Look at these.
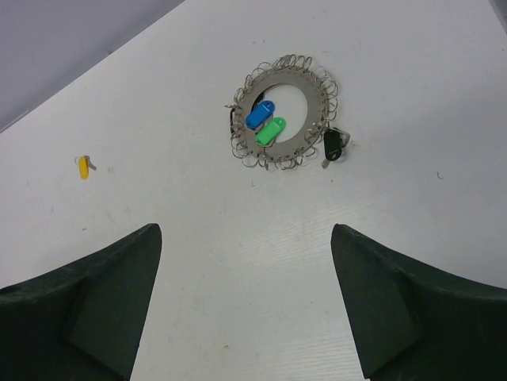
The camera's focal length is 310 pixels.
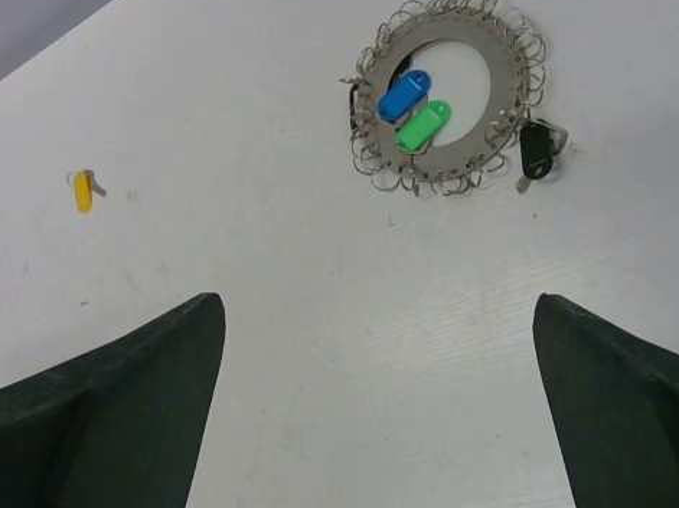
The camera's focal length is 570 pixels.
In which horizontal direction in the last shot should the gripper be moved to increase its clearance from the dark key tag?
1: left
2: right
1: left
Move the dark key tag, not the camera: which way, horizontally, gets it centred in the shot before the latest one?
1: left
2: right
1: left
